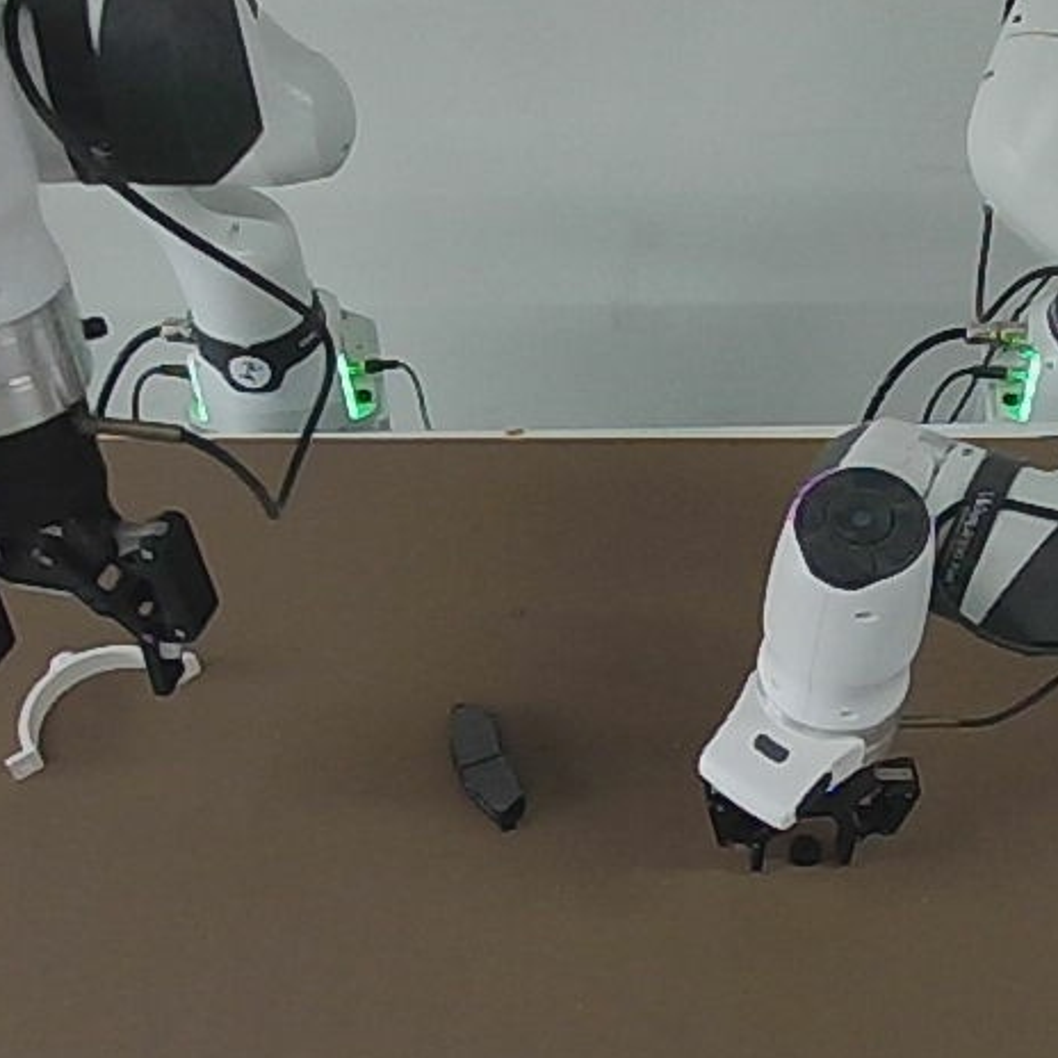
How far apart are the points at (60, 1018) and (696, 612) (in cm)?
54.6
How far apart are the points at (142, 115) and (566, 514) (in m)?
0.640
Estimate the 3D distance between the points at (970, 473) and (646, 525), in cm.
45.9
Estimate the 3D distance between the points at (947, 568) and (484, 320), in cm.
131.8
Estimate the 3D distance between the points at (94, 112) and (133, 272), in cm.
140.2
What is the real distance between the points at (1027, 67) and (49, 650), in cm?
81.7
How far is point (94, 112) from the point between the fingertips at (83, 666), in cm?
27.4
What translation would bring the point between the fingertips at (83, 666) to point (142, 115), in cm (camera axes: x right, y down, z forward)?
8.8, -22.0, -14.4
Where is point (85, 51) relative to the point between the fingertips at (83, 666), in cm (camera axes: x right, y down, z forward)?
7.3, -23.8, -16.2
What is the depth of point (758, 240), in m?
1.841
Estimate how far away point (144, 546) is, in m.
0.627
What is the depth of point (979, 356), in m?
1.460
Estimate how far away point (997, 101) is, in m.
0.765
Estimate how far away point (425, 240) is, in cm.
181.2
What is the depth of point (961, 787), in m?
1.037
